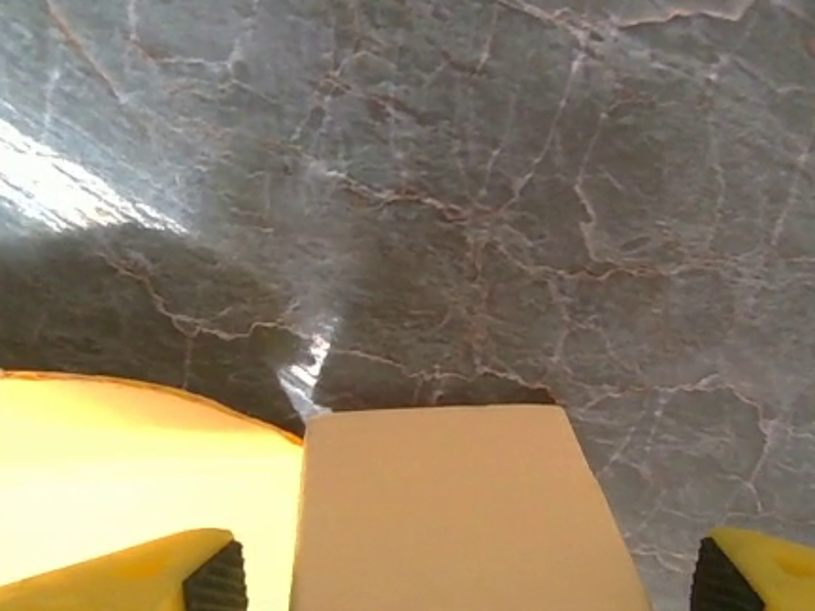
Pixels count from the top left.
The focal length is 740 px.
### What is the paper box at 442,519's position relative to the fingertips, in the tool frame in centimetres? Tell me briefly.
The fingertips need to go 0.3 cm to the left, 0.3 cm up and 0.4 cm forward.

